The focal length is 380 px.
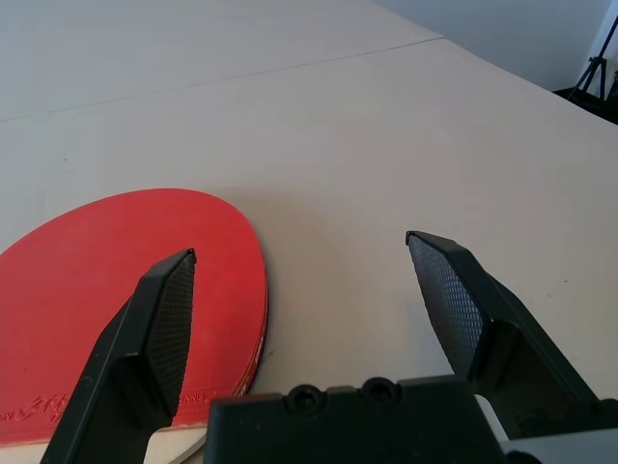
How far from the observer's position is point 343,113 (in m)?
0.297

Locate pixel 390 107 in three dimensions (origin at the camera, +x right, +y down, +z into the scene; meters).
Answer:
(0.069, -0.099, 0.302)

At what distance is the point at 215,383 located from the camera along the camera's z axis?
148 millimetres

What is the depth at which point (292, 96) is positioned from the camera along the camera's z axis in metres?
0.318

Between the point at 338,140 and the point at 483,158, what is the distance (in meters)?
0.098

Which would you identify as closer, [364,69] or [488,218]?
[488,218]

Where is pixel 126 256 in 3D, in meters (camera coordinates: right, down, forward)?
(-0.091, 0.013, 0.194)

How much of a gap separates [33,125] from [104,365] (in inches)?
11.74

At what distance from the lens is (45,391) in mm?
149

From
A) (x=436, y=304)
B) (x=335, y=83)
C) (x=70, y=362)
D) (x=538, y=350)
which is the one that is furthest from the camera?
(x=335, y=83)

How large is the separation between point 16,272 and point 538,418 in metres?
0.226

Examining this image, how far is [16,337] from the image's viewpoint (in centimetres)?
16.6

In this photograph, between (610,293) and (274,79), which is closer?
(610,293)

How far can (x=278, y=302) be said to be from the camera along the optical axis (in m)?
0.183

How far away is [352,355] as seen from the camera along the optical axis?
0.164 metres

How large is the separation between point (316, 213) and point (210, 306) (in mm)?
85

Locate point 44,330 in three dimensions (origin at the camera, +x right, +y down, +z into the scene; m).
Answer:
(-0.115, 0.044, 0.168)

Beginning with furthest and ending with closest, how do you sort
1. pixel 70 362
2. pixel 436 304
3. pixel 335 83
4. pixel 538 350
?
pixel 335 83 > pixel 70 362 > pixel 436 304 > pixel 538 350

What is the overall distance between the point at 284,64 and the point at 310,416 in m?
0.358

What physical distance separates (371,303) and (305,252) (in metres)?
0.045

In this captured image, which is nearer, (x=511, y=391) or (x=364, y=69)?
(x=511, y=391)

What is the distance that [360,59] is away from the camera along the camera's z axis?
1.197 feet

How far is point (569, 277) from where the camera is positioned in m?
0.180
